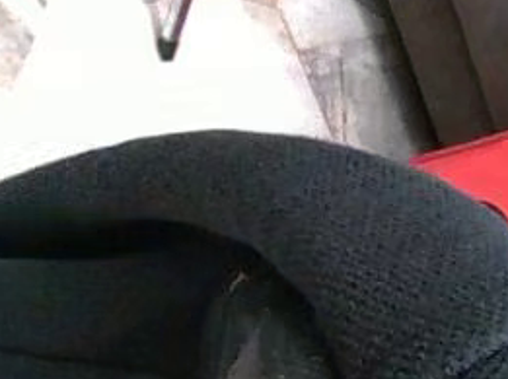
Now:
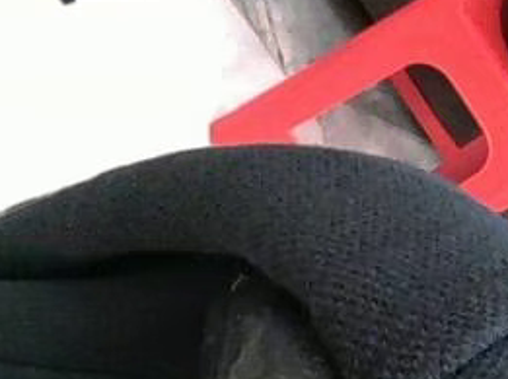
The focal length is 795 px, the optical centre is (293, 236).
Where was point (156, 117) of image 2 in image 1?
hidden
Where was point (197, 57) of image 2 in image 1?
hidden
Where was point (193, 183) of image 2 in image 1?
on the gripper
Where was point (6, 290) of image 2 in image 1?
on the gripper
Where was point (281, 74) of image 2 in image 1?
hidden
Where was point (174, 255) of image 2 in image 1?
on the gripper
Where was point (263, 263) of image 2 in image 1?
on the gripper
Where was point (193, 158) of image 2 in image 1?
on the gripper
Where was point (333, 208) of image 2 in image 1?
on the gripper
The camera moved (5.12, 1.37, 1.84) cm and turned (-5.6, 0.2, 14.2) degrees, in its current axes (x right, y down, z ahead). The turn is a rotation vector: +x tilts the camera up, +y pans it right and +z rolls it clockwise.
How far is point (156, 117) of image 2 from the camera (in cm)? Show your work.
Match in image 1: hidden, so can't triangulate
Depth by eye ≈ 106.8 cm
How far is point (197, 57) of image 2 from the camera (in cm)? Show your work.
Match in image 1: hidden, so can't triangulate
Depth by eye ≈ 114.4 cm
